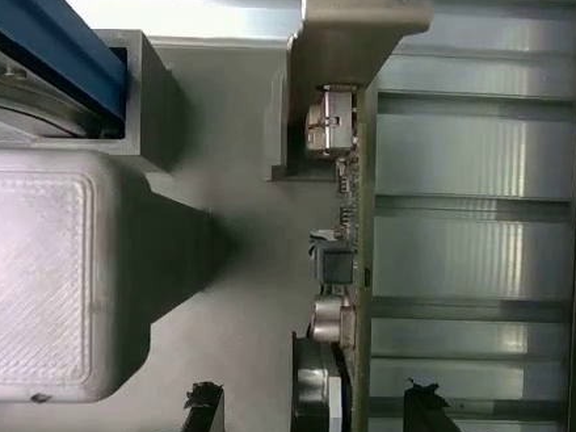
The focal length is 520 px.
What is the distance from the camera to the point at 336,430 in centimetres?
11.8

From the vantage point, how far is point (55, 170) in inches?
2.18

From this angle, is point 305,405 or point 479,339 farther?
point 479,339

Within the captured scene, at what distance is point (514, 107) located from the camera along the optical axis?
0.667ft

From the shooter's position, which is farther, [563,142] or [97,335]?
[563,142]

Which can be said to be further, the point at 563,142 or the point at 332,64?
the point at 563,142

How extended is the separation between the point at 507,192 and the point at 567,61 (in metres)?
0.056

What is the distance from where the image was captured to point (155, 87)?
170mm

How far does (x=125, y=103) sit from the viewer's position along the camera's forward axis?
15.8cm

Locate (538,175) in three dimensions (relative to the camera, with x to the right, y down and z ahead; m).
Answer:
(0.098, -0.016, 0.202)

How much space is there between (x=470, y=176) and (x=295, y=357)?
4.34 inches

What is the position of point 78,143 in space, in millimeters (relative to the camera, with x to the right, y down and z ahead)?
(-63, -21, 155)

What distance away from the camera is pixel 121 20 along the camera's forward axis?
0.668 ft

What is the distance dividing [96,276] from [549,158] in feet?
0.635

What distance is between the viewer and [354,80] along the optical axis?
4.25 inches

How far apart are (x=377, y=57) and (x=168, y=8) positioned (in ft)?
0.453

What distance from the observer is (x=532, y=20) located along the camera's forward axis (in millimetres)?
204
